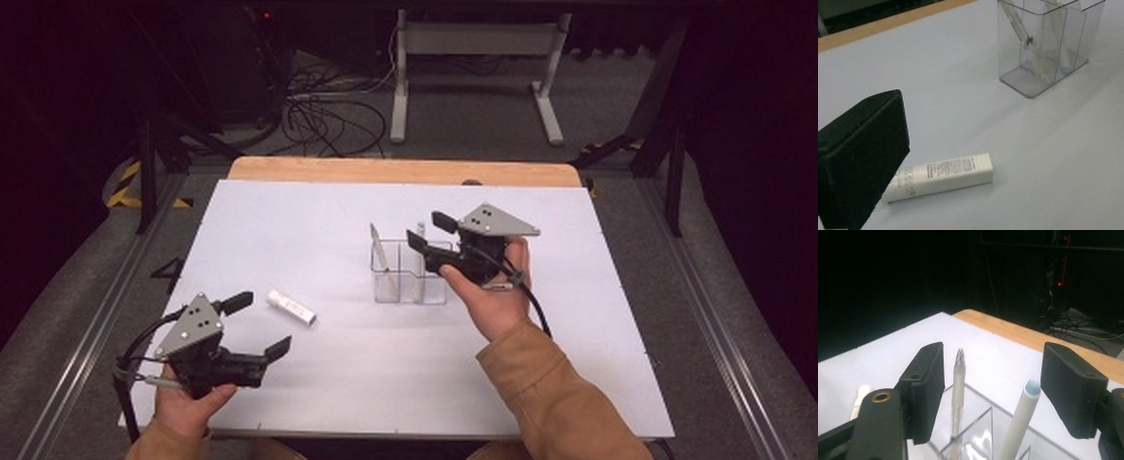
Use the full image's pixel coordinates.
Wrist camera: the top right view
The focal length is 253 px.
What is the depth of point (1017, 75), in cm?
29.3
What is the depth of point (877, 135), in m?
0.07
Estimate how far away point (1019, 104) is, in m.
0.29
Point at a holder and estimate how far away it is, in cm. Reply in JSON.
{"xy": [1052, 34], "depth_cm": 25.5}
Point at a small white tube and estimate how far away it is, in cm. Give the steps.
Position in the image: (939, 176)
Edges: (933, 163), (939, 192)
Size in pixels = √((939 - 933)² + (192 - 163)²) = 30 px
True size ≈ 2.3 cm
Distance = focal length × true size / size in pixels = 253 × 2.3 / 30 = 19.4 cm
